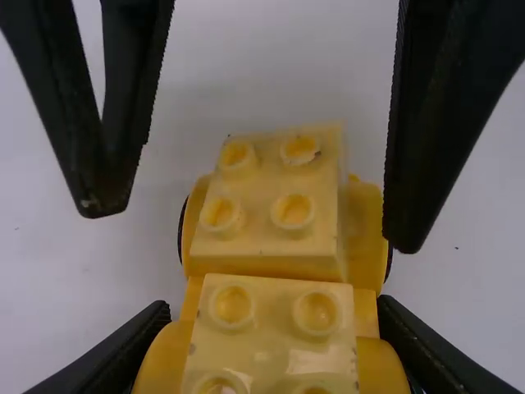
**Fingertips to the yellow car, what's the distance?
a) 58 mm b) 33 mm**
b)

